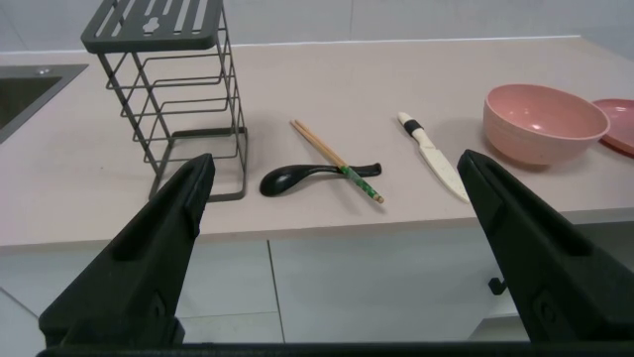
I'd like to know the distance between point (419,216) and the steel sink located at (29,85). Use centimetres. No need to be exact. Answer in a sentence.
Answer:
The distance is about 83 cm.
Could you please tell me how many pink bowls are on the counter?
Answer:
One pink bowl
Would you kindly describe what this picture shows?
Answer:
A black gripper faces a pale kitchen counter holding a dark wire rack, a black spoon, chopsticks, a white knife and pink dishes, with part of a sink at the left.
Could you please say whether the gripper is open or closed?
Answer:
It is open
